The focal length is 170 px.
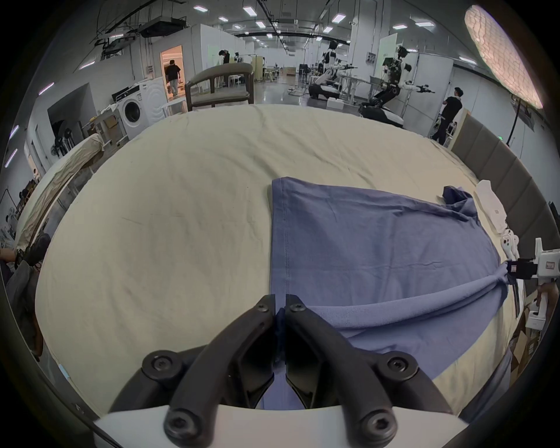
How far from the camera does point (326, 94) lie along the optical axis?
2756 mm

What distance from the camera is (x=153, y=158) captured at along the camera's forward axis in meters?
0.36

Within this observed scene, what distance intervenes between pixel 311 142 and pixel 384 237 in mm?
312

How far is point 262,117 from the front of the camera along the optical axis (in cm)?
54.0

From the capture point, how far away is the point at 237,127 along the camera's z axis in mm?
470

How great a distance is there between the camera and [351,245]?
0.704ft

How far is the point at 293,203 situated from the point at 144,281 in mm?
251

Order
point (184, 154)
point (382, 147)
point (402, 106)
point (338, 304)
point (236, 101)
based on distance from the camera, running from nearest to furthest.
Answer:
point (338, 304)
point (184, 154)
point (382, 147)
point (236, 101)
point (402, 106)

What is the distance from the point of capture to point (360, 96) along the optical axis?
3864 mm

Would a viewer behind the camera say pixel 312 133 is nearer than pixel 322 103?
Yes

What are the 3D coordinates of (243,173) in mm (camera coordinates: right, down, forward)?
(-69, -97, 303)

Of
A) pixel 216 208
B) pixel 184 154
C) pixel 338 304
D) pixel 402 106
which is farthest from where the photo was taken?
pixel 402 106

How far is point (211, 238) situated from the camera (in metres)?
0.22

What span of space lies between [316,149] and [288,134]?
10.7 cm

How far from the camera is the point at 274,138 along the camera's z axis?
40.9 centimetres

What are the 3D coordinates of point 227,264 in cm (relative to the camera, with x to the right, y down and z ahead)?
(-6.5, 5.0, 19.4)

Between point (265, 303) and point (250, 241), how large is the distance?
5.03 inches

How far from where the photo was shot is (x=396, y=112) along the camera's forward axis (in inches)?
94.57

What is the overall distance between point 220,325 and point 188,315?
4.0cm

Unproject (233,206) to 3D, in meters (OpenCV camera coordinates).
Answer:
(-0.073, -0.029, 0.253)

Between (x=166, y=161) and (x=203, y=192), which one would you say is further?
(x=166, y=161)

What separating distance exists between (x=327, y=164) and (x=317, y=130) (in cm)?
21.3

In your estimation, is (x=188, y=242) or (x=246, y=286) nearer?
(x=246, y=286)
